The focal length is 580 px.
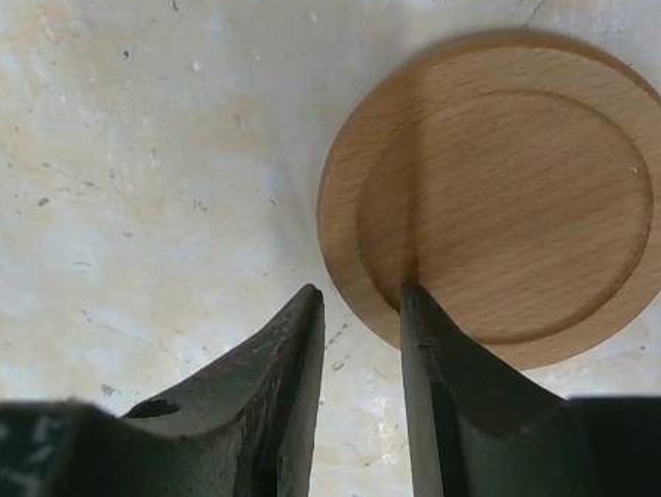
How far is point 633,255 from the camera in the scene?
137mm

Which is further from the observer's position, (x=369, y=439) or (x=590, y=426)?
(x=369, y=439)

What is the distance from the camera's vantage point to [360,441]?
0.615ft

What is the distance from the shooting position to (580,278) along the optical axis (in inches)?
5.59

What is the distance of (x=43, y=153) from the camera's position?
0.490 feet

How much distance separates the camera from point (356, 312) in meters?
0.156

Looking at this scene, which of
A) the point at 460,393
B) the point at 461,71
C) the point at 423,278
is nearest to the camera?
the point at 460,393

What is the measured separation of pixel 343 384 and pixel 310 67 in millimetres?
94

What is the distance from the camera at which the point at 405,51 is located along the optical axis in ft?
0.412

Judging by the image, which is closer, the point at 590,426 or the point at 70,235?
the point at 590,426

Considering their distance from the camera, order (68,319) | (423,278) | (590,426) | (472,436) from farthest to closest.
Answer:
(68,319) > (423,278) > (472,436) > (590,426)

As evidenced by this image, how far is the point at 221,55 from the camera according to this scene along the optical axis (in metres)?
0.131

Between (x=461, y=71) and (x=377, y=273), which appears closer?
(x=461, y=71)

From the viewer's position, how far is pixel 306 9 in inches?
4.88

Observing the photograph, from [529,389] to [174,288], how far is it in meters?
0.110

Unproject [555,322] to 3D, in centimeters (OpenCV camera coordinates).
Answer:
(5.9, 2.0, 15.0)

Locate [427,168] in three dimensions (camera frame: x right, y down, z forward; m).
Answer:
(0.023, -0.019, 0.134)

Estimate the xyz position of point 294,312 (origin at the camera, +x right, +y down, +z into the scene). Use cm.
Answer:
(-0.8, 1.4, 12.6)

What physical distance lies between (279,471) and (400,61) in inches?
3.44

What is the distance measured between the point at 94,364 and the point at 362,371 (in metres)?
0.082

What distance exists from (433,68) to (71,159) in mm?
92

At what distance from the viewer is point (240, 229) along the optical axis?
0.153 meters

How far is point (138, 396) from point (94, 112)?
9.1cm
